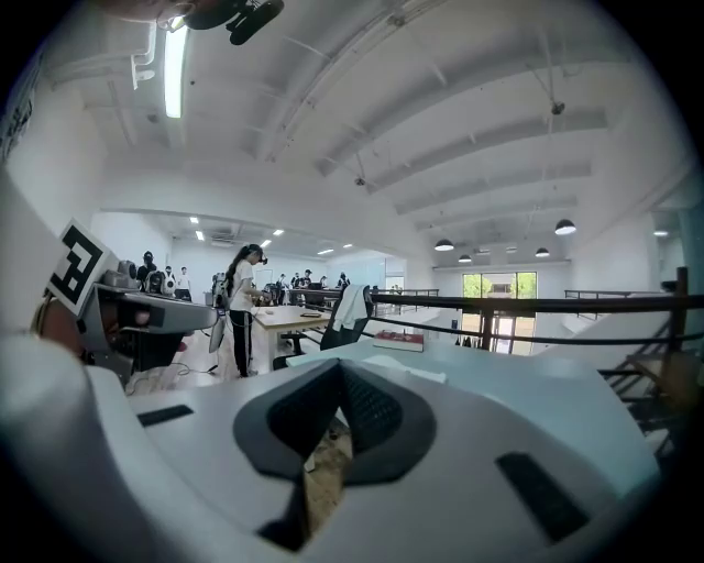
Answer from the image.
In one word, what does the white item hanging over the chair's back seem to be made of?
Fabric

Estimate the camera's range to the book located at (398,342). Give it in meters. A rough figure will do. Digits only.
0.8

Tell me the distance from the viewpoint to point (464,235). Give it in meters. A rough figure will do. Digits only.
5.4

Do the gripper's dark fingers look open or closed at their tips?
Closed at the tips

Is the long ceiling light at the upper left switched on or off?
The long ceiling light is switched on.

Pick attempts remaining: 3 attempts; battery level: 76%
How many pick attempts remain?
There are 3 attempts remaining.

